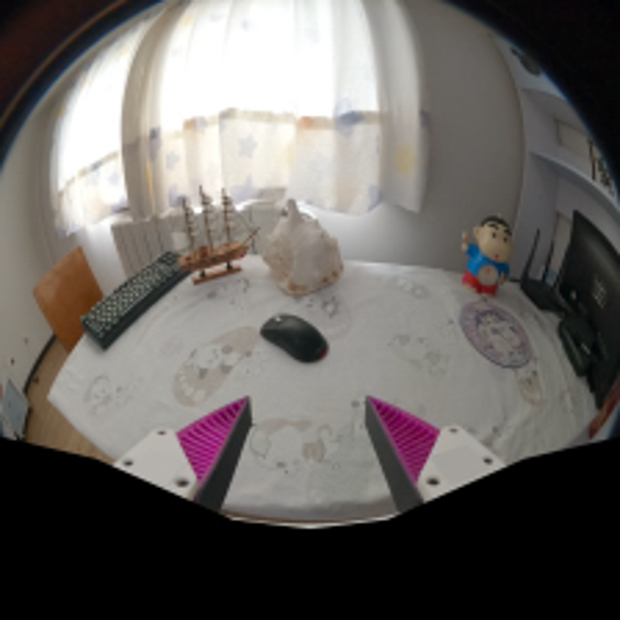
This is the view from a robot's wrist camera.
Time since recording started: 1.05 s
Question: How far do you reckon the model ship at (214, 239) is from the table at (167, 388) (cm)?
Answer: Close to 36.9cm.

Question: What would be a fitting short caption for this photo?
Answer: Robot gripper facing a cluttered desk

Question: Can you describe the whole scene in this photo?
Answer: A gripper with two magenta-ribbed fingers reaches toward a table covered with a pale, printed cloth. On the table are a keyboard, a model sailing ship, a large shell, a black mouse, a cartoon boy figurine and a dark monitor. Behind it, bright light comes through patterned curtains.

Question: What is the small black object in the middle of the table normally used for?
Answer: Moving a computer's cursor

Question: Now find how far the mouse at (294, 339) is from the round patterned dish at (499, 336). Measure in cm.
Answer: Approximately 46.6cm.

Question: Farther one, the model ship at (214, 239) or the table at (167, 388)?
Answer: The model ship is farther.

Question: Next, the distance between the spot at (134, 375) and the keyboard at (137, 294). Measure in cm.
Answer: The distance is about 21.9cm.

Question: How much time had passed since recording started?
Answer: 1.05 seconds had passed since recording started.

